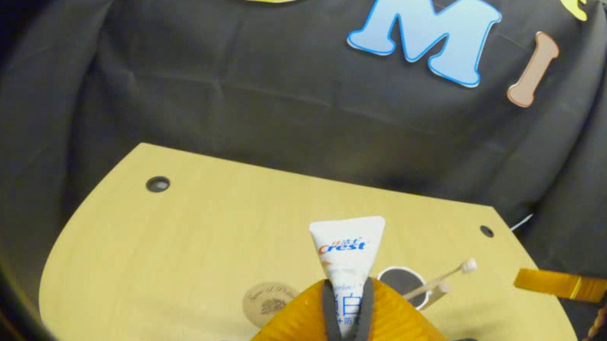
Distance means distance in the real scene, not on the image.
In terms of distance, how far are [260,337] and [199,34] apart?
79.3cm

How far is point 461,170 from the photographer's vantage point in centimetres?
74.6

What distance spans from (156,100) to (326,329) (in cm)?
83.8

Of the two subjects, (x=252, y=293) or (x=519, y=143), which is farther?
(x=519, y=143)

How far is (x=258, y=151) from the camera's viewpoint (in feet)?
2.46

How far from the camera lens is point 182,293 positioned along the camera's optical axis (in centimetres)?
31.7

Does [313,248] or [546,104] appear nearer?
[313,248]

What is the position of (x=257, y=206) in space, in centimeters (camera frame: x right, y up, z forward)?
(-10.6, -9.1, 54.7)

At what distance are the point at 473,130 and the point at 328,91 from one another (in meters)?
0.51

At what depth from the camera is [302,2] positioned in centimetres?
53.8

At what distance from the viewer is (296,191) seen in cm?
62.5

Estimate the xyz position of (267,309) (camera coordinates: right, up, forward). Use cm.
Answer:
(-6.8, -25.0, 33.3)

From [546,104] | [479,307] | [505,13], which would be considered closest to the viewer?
[479,307]

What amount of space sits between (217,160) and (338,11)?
577 millimetres

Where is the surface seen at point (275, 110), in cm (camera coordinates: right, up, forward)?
(-8.6, 19.4, 69.1)

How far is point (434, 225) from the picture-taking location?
59.9 centimetres

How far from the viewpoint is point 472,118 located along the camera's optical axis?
2.145 feet

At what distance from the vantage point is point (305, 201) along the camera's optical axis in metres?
0.60

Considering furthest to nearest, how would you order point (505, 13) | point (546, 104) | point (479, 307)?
point (546, 104)
point (505, 13)
point (479, 307)

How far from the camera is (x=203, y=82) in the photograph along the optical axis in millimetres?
652

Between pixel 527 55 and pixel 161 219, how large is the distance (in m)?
1.23

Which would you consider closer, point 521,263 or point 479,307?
point 479,307

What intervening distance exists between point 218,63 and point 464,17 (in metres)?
0.76
